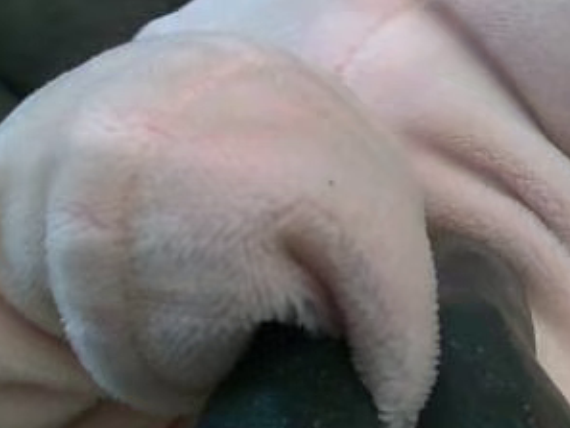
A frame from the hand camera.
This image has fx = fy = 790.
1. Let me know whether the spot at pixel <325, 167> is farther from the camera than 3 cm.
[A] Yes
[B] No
A
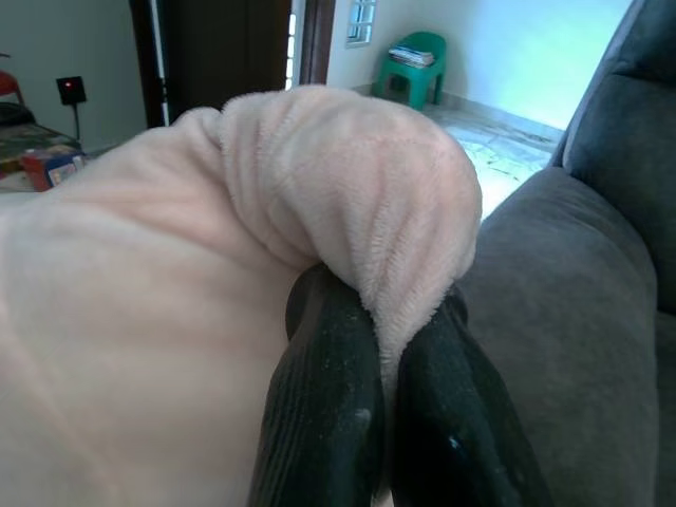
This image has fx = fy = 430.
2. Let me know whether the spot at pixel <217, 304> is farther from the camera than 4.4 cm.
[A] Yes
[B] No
A
